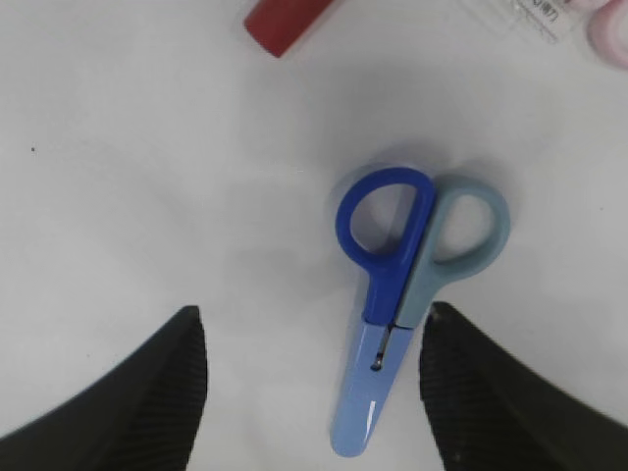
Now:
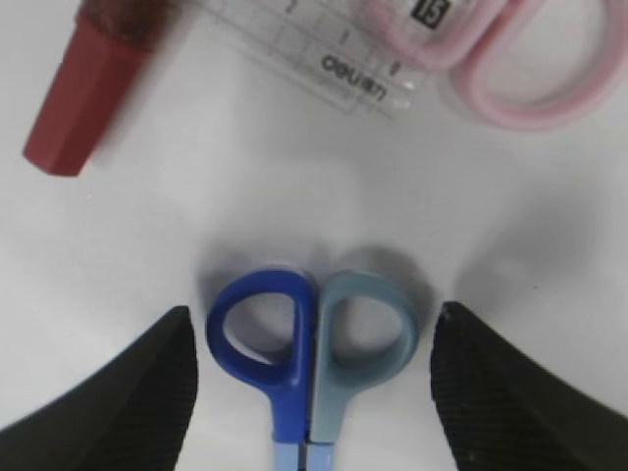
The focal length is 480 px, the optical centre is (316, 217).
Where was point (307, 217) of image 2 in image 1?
[443, 124]
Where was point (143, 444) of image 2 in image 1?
on the gripper
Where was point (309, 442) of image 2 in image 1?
[394, 325]
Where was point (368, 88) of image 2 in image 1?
[546, 9]
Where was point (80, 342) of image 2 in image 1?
[216, 217]
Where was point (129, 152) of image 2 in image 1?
[315, 46]
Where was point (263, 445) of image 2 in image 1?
[344, 332]
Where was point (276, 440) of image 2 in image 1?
[366, 320]
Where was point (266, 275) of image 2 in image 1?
[401, 169]
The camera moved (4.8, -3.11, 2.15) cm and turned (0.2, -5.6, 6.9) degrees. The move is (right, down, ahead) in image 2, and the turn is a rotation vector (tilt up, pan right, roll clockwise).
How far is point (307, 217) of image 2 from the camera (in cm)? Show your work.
Match in image 1: (443, 124)
Lens distortion: small
Corrected for the turn = (443, 124) rotated by (-0.2, 5.6, -6.9) degrees = (482, 105)
Parallax in x = 482 - 307 = 175 px
Pixels from centre = 482 - 316 = 166 px
Depth = (focal length * move right - pixels from centre * move ahead) / parallax = (480 * 4.8 - 166 * 2.15) / 175 = (2304 - 356.9) / 175 = 1947.1 / 175 = 11.1 cm
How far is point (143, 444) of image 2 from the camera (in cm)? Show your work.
Match in image 1: it moves with the camera, so can't triangulate
Depth ~ 8.5 cm
